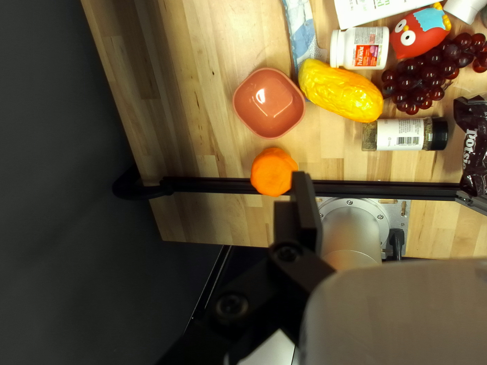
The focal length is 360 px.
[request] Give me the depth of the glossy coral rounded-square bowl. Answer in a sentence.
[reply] The camera is 51.4 centimeters from the glossy coral rounded-square bowl.
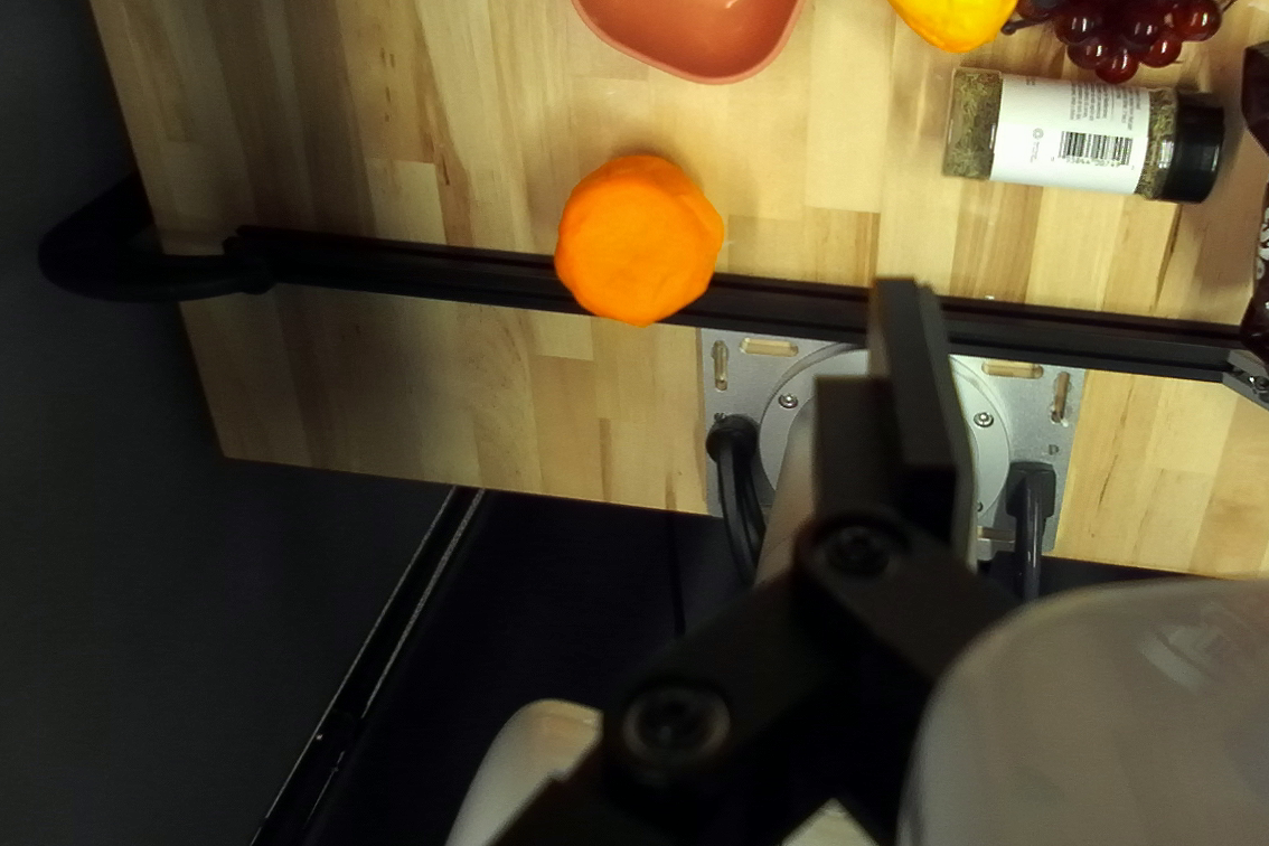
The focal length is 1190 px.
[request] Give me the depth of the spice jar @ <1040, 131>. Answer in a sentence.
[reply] The camera is 46.2 centimeters from the spice jar @ <1040, 131>.
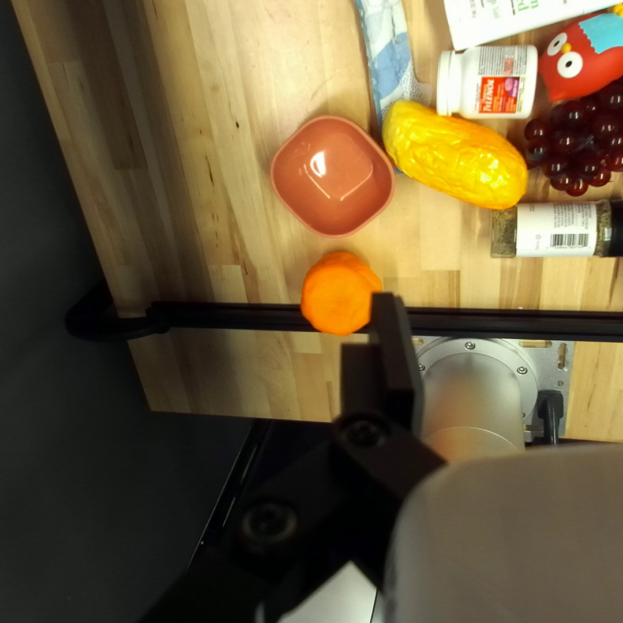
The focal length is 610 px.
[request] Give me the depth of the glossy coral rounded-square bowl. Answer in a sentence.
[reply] The camera is 51.4 centimeters from the glossy coral rounded-square bowl.
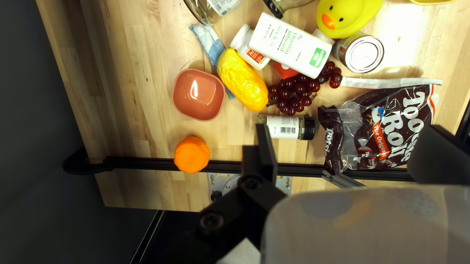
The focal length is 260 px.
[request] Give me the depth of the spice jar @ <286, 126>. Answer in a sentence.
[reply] The camera is 46.8 centimeters from the spice jar @ <286, 126>.
